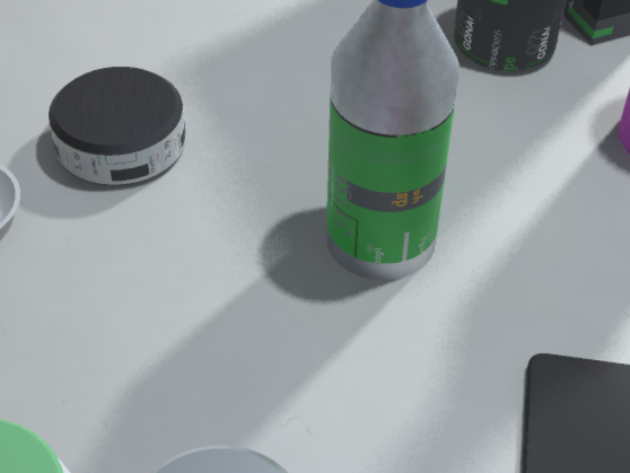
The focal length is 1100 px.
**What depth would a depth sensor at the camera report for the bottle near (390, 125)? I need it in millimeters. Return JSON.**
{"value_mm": 571}

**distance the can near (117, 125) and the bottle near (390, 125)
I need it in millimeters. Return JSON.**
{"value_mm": 207}

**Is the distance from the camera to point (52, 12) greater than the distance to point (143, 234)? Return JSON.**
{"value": true}

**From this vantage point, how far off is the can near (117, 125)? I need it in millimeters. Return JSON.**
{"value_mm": 699}

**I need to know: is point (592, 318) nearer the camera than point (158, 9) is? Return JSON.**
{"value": true}

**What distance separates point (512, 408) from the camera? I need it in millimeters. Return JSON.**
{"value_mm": 599}

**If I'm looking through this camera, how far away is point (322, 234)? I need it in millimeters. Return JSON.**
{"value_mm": 685}

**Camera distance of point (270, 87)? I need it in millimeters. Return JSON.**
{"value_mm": 781}

